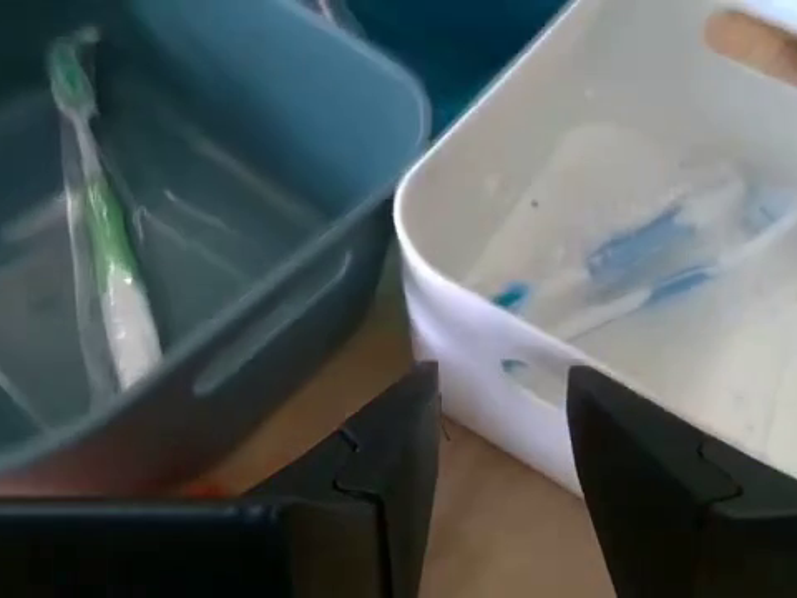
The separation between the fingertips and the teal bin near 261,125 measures 15 centimeters.
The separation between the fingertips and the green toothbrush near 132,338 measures 13 centimeters.
